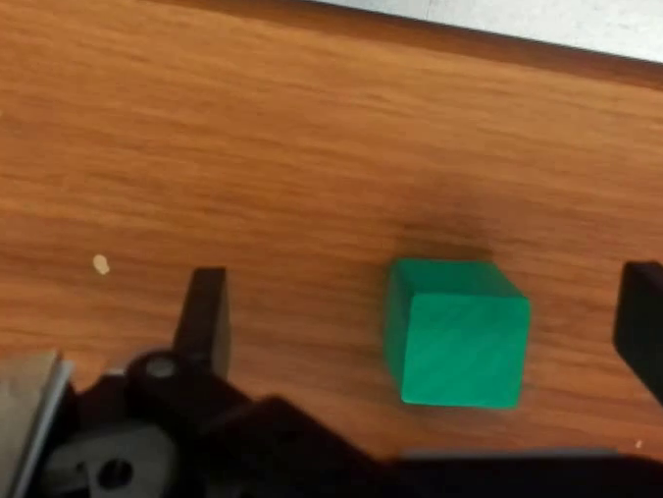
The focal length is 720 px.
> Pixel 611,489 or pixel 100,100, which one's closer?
pixel 611,489
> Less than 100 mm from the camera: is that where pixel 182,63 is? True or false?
false
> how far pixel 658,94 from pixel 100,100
159 mm
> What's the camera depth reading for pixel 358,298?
219 mm
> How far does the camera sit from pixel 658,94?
208 mm
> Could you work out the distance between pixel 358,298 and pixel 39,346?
97 mm
